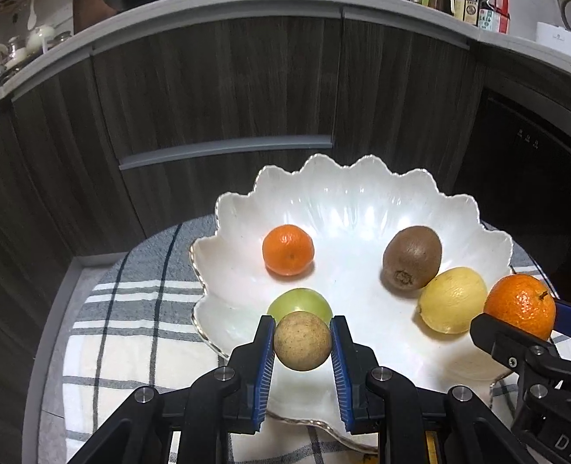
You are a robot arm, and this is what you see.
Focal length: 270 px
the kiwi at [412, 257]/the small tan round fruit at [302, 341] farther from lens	kiwi
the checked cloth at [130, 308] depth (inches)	9.1
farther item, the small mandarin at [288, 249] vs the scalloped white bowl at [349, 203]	scalloped white bowl
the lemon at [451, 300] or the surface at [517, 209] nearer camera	lemon at [451, 300]
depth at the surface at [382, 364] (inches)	7.1
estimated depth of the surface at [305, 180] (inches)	11.4
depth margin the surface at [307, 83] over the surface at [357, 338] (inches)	14.0
